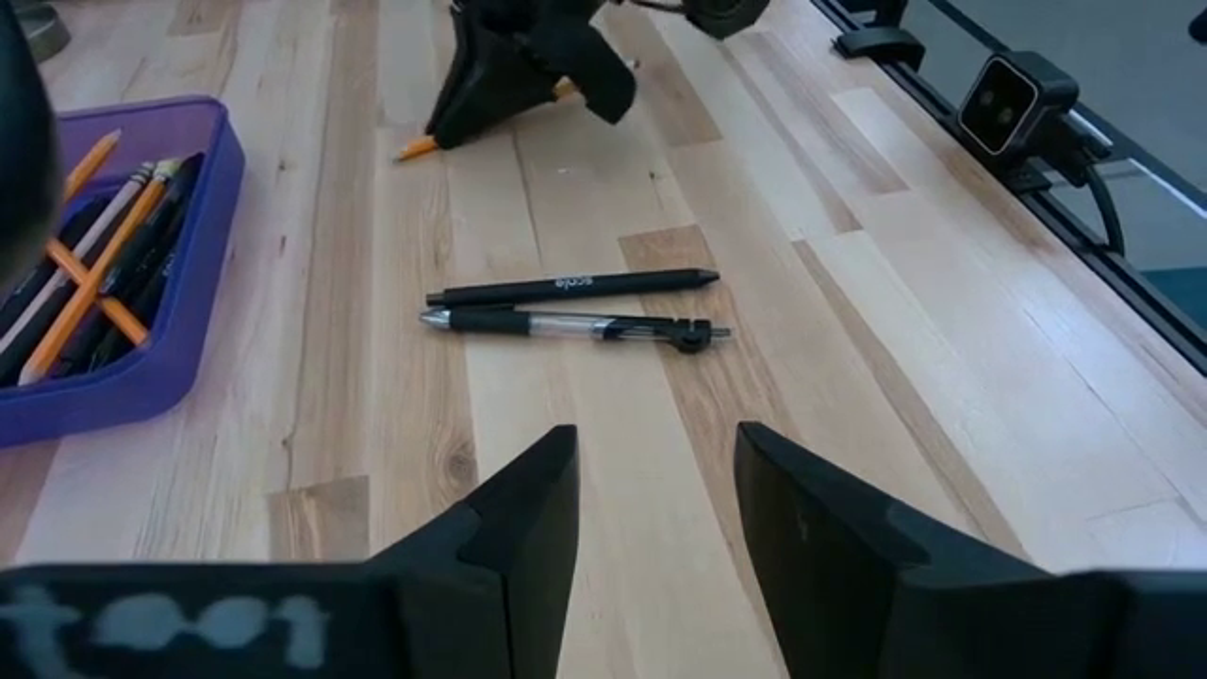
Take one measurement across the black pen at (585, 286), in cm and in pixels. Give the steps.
True size ≈ 14.6 cm
Edges: (426, 300), (720, 275)
Size in pixels = √((720 - 426)² + (300 - 275)²) = 295 px
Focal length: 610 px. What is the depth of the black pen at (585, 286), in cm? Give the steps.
Distance = focal length × true size / size in pixels = 610 × 14.6 / 295 = 30.2 cm
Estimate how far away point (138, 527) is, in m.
0.235
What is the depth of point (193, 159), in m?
0.365
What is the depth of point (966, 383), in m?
0.272
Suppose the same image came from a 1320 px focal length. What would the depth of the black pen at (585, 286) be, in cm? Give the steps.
Distance = focal length × true size / size in pixels = 1320 × 14.6 / 295 = 65.3 cm
